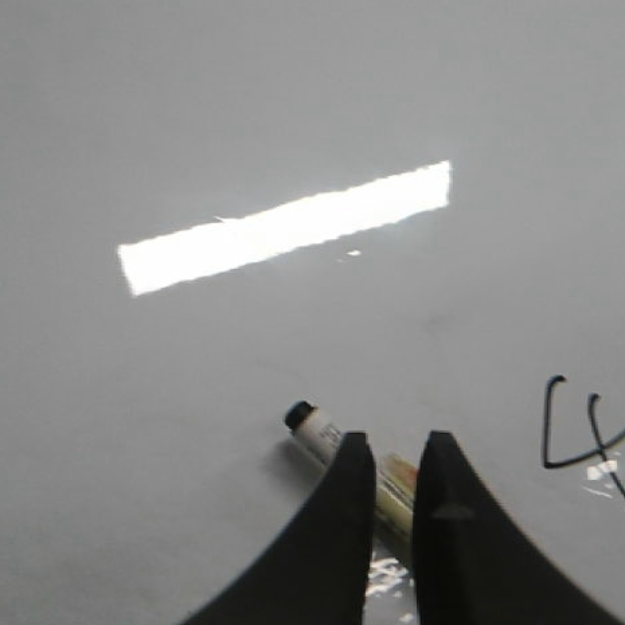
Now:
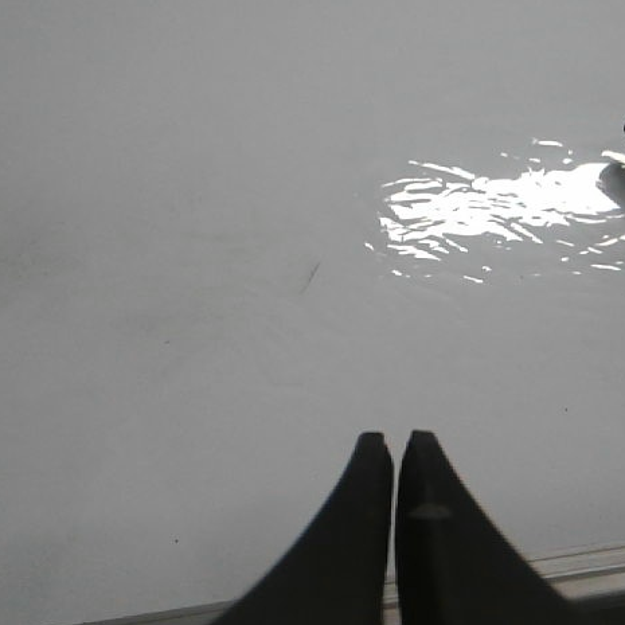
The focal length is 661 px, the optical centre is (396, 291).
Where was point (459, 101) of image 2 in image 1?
[104, 393]
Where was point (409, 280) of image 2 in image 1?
out of view
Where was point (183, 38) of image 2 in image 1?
out of view
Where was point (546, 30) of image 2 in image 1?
[200, 287]
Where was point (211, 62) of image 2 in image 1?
out of view
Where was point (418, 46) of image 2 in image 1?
[47, 325]
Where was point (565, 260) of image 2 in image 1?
hidden
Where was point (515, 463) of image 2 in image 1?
out of view
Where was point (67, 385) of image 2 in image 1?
out of view
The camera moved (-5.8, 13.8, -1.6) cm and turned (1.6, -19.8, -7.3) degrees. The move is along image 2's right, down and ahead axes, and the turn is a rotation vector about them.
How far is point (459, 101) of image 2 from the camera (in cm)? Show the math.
Match in image 1: (104, 393)
Lens distortion: small
Corrected for the turn = (104, 393) rotated by (-1.6, 19.8, 7.3) degrees = (338, 381)
Parallax in y = 381 − 101 = 280 px
Pixels from centre = 381 − 291 = 90 px
Depth = (focal length × move down − pixels from centre × move ahead) ÷ parallax = (661 × 13.8 − 90 × (-1.6)) ÷ 280 = (9121.8 − (-144)) ÷ 280 = 9265.8 ÷ 280 = 33.1 cm
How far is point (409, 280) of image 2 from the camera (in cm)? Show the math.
Match in image 1: out of view, so can't triangulate
Depth ≈ 29.7 cm
